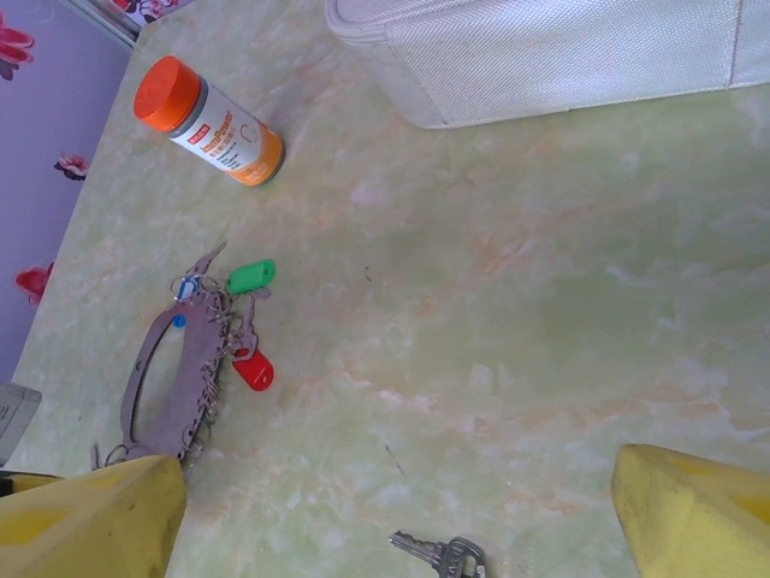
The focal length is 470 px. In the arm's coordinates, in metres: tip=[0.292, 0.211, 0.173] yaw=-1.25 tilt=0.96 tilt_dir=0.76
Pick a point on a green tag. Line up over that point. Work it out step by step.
Green tag: pixel (250, 278)
Where the gripper would land: (576, 477)
Offset right in the picture ≈ -0.221 m
Offset up in the picture ≈ 0.153 m
Picture right, in the arm's axes = (cos(yaw), sin(yaw)) = (cos(-1.25), sin(-1.25)) = (0.315, -0.949)
Picture up, in the arm's axes = (-sin(yaw), cos(yaw)) = (0.949, 0.315)
Move = offset right × picture right + offset up × picture up = -0.221 × (0.315, -0.949) + 0.153 × (0.949, 0.315) = (0.076, 0.258) m
Target = tip + move = (0.292, 0.211) + (0.076, 0.258) = (0.368, 0.469) m
Length of the move = √(0.076² + 0.258²) = 0.269 m
Already lined up (within 0.02 m)? 0.269 ≥ 0.02, so no
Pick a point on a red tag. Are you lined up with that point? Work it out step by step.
Red tag: pixel (255, 370)
Where the gripper would land: (576, 477)
Offset right in the picture ≈ -0.214 m
Offset up in the picture ≈ 0.080 m
Picture right, in the arm's axes = (cos(yaw), sin(yaw)) = (cos(-1.25), sin(-1.25)) = (0.315, -0.949)
Picture up, in the arm's axes = (-sin(yaw), cos(yaw)) = (0.949, 0.315)
Move = offset right × picture right + offset up × picture up = -0.214 × (0.315, -0.949) + 0.080 × (0.949, 0.315) = (0.009, 0.228) m
Target = tip + move = (0.292, 0.211) + (0.009, 0.228) = (0.301, 0.439) m
Length of the move = √(0.009² + 0.228²) = 0.228 m
Lined up (within 0.02 m)? 0.228 ≥ 0.02, so no
